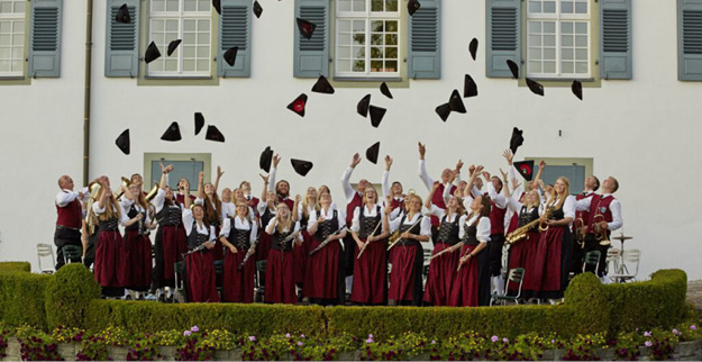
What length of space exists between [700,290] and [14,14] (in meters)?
12.5

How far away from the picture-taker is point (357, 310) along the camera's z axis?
12.7 metres

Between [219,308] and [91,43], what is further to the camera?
[91,43]

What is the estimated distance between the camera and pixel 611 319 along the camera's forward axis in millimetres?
12930

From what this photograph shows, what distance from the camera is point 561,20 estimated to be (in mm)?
19984

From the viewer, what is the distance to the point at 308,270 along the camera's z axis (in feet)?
49.7

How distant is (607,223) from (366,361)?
13.9 ft

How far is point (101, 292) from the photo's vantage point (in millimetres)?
14703

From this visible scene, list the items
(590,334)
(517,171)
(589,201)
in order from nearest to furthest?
1. (590,334)
2. (589,201)
3. (517,171)

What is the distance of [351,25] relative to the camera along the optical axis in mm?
20016

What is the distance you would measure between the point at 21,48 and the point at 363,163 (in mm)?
6374

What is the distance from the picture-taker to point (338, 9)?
2002 cm

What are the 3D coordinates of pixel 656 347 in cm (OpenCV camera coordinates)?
(337, 184, 1266)

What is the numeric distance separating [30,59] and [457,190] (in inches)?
329

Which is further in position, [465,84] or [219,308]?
[465,84]

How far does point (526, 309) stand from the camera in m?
12.8

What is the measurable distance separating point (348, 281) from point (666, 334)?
15.0 ft

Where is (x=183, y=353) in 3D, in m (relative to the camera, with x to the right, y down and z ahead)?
(-1.82, 1.87, 12.45)

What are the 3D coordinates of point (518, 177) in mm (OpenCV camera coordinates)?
(2793, -66, 19156)

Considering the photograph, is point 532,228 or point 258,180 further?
point 258,180

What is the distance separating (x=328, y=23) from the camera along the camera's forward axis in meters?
19.8

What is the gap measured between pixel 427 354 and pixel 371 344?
618 millimetres

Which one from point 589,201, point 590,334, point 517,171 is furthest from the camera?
point 517,171
